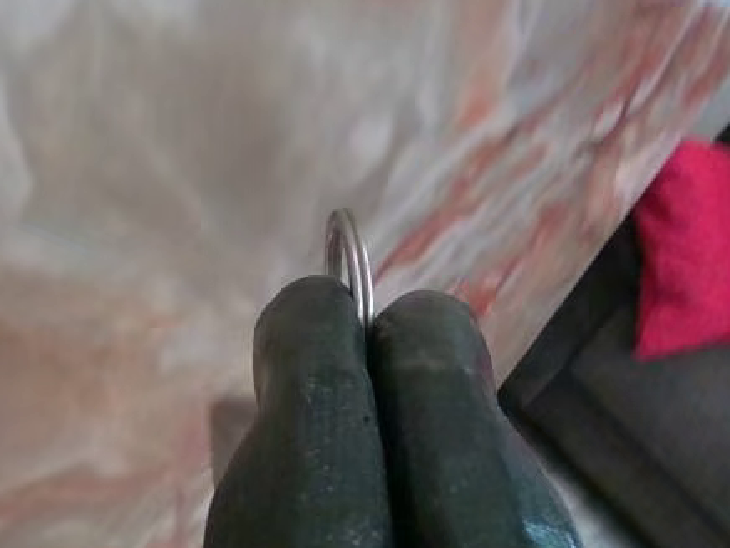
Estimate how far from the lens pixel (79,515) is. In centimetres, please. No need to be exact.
29 cm
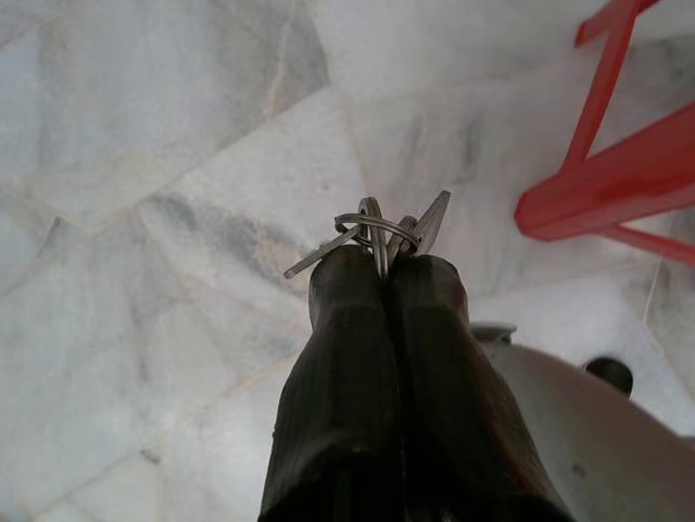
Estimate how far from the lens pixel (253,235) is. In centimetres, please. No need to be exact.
68 cm
